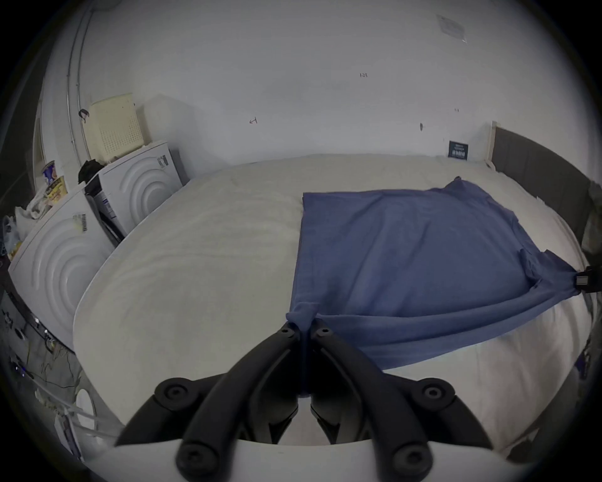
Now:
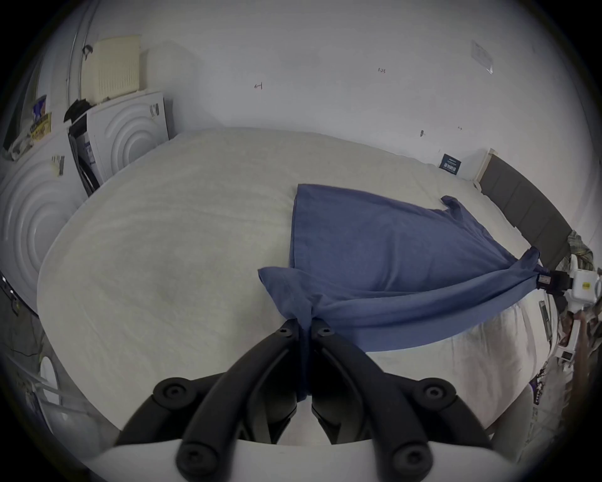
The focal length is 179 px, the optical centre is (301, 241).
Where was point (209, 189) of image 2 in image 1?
[220, 231]
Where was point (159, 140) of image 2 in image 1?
[173, 188]
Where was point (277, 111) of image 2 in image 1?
[277, 140]
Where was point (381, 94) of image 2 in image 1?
[370, 99]
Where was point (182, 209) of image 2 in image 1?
[197, 252]
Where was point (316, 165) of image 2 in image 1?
[319, 187]
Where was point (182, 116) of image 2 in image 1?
[190, 162]
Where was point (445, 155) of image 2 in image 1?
[451, 143]
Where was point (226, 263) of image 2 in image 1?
[237, 298]
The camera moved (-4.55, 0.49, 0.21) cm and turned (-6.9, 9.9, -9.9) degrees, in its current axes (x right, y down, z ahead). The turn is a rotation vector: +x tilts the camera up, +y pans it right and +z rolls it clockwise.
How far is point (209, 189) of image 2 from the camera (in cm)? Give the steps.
In image 1: (220, 231)
Lens distortion: too large to triangulate
Estimated depth ≈ 35.1 cm
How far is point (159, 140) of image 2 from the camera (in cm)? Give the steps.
In image 1: (173, 188)
Lens distortion: too large to triangulate
Estimated depth ≈ 73.5 cm
